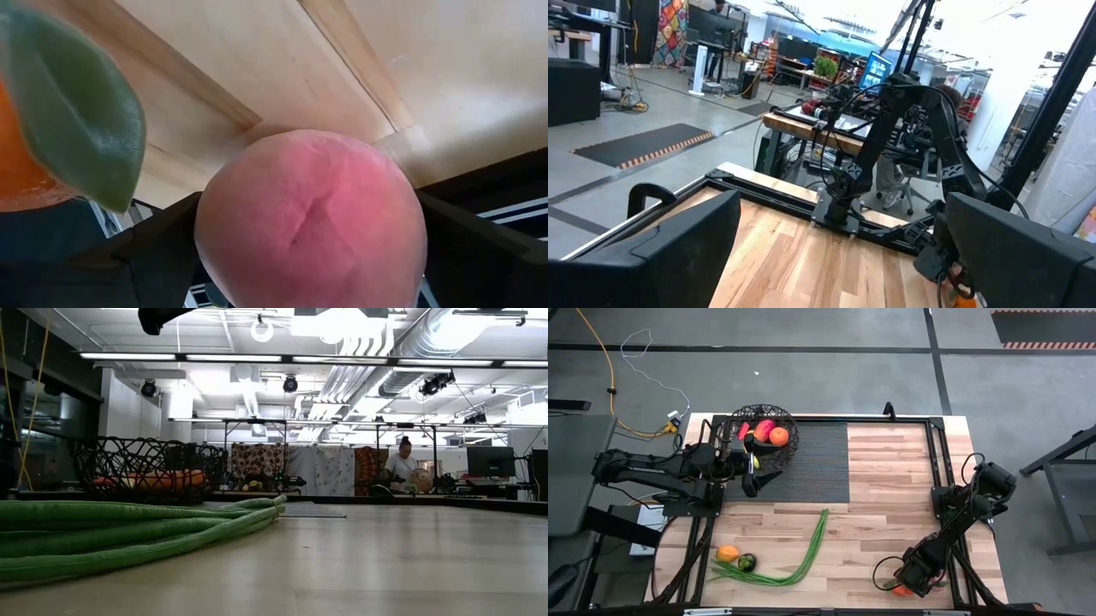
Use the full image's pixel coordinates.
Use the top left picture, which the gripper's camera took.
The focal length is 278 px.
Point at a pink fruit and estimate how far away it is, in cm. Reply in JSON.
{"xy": [313, 224], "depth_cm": 7.2}
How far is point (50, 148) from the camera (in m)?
0.062
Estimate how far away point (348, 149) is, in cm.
8.2
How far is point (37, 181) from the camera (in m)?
0.065
